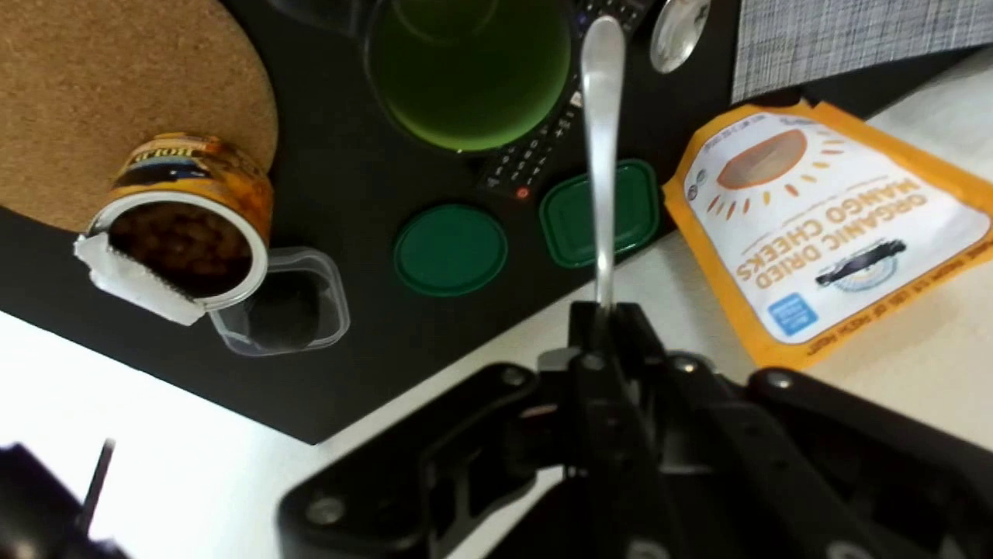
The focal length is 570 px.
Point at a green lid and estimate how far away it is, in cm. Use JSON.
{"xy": [450, 251], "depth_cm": 44.4}
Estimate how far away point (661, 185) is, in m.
0.443
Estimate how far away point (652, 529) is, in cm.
7.3
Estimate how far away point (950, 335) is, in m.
0.351
